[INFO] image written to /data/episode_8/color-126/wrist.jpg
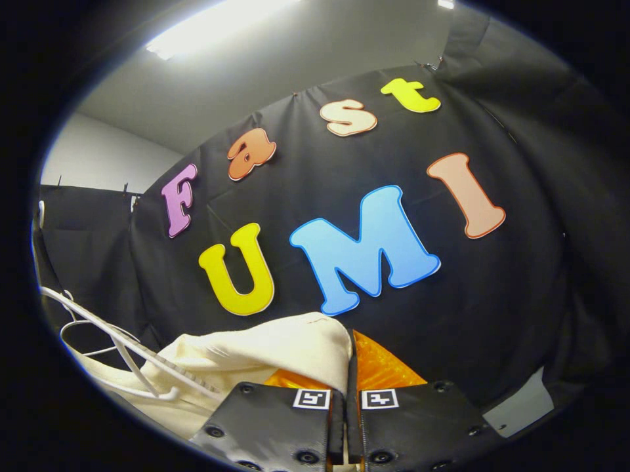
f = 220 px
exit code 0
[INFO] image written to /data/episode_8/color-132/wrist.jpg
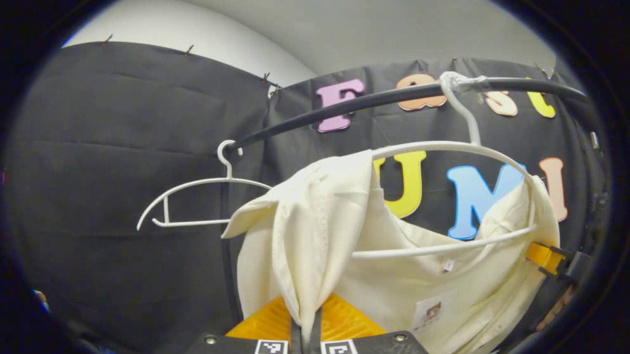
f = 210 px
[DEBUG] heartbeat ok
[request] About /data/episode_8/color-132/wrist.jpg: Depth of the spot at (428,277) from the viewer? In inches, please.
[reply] Approximately 7 in.
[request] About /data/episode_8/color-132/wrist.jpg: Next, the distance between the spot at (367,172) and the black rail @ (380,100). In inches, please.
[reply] Somewhere around 6 in.
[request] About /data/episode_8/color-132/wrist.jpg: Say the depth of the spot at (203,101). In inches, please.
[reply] The camera is 35 in from the spot at (203,101).
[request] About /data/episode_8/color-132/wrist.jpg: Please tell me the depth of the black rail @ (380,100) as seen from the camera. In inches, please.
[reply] I'd say 9 in.
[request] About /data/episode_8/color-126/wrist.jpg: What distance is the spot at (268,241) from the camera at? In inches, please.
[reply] I'd estimate 25 in.
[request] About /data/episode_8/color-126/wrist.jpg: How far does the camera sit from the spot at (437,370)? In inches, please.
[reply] Approximately 17 in.
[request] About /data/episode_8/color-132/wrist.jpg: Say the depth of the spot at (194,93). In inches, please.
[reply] Close to 34 in.
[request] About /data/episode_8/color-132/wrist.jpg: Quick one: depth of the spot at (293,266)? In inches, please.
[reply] I'd estimate 4 in.
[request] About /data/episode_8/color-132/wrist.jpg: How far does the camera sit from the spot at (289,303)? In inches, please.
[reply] 4 in from the camera.
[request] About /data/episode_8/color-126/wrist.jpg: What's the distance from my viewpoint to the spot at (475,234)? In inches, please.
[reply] Close to 18 in.
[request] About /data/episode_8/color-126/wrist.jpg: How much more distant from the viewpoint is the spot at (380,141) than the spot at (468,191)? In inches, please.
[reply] The spot at (380,141) is 4 in farther back.
